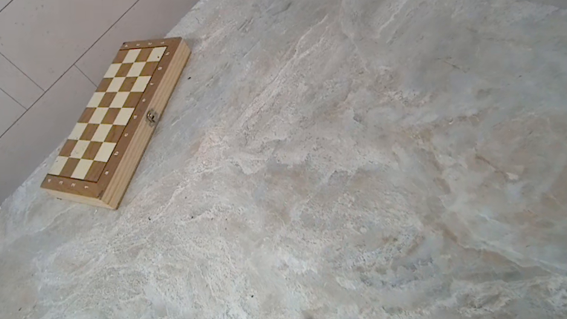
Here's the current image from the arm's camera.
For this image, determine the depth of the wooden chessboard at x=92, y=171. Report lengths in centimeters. 50.5 cm
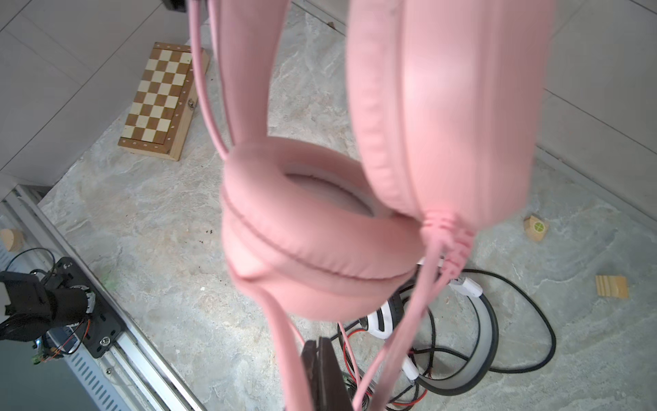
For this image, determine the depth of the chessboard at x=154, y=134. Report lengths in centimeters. 47.7 cm
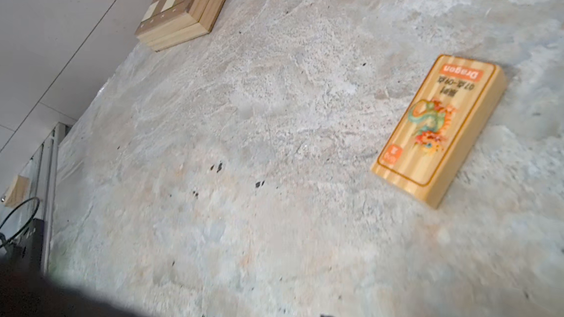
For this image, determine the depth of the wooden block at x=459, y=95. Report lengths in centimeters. 13.7 cm
